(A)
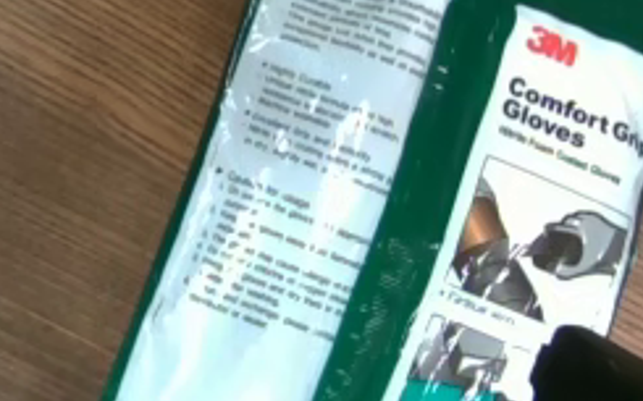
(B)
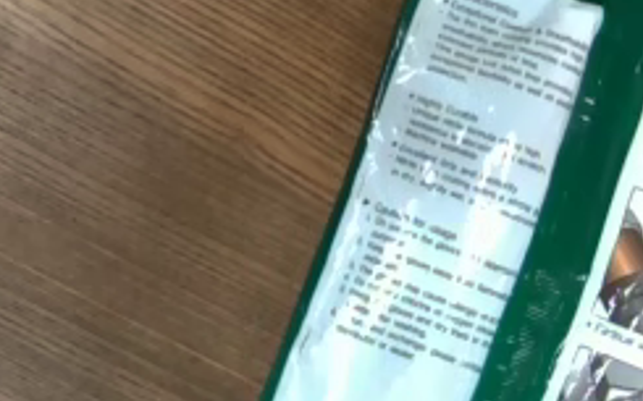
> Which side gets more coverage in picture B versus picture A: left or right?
Left.
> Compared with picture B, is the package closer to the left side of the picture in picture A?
Yes.
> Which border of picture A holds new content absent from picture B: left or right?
Right.
